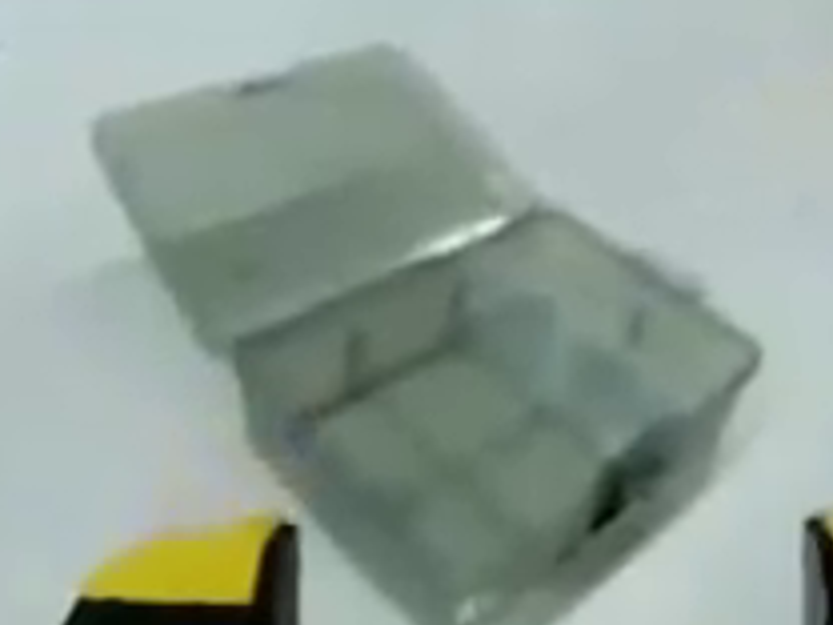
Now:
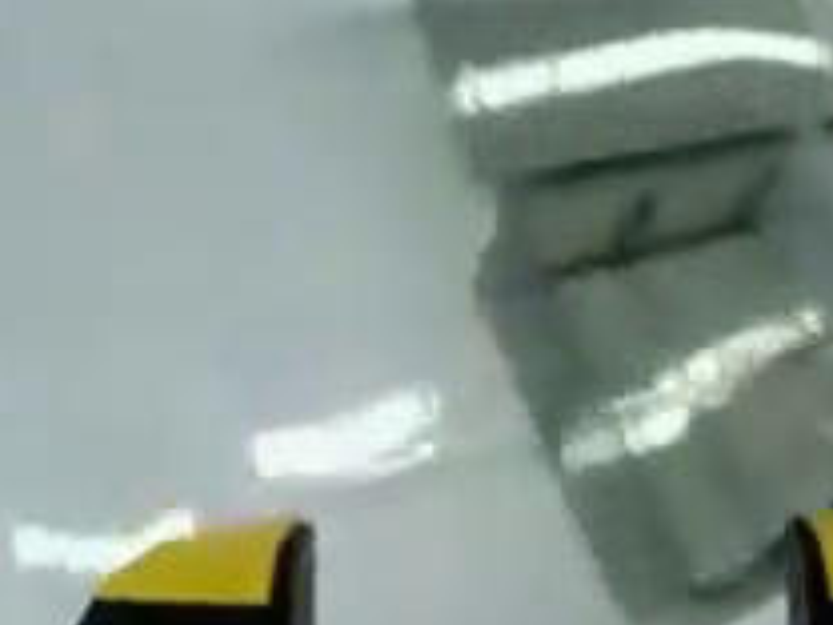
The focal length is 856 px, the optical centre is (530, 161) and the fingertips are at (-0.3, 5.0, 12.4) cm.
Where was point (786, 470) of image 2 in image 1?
[549, 509]
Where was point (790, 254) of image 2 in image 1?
[502, 346]
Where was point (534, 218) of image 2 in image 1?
[272, 374]
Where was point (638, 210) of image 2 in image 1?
[353, 343]
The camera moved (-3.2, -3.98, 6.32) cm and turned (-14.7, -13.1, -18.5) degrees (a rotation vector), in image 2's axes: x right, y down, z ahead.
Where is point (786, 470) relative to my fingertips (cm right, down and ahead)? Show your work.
In image 1: (549, 509)
Lens distortion: large, but it has little effect on this depth
Without the rotation = (549, 509) rotated by (14.7, 13.1, 18.5) degrees = (665, 299)
Disparity in y = 299 - 470 = -171 px
Pixels from centre = 299 - 161 = 138 px
Depth = (focal length * move down - pixels from centre * move ahead) / disparity = (856 * (-3.98) - 138 * 6.32) / (-171) = (-3406.88 - 872.16) / (-171) = -4279.04 / (-171) = 25.0 cm
Right of the camera ≈ 8.1 cm
Down from the camera ≈ 9.8 cm
From the fingertips = (right, down, depth) - fingertips = (8.1, 9.8, 25.0) - (-0.3, 5.0, 12.4) = (8.4, 4.8, 12.6) cm
Between the fingers? no
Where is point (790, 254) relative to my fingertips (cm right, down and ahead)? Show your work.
In image 1: (502, 346)
Lens distortion: too large to triangulate
Estimated depth ≈ 28.4 cm
Right of the camera ≈ 9.0 cm
Down from the camera ≈ 3.2 cm
From the fingertips = (right, down, depth) - fingertips = (9.0, 3.2, 28.4) - (-0.3, 5.0, 12.4) = (9.3, -1.8, 16.0) cm
Between the fingers? no
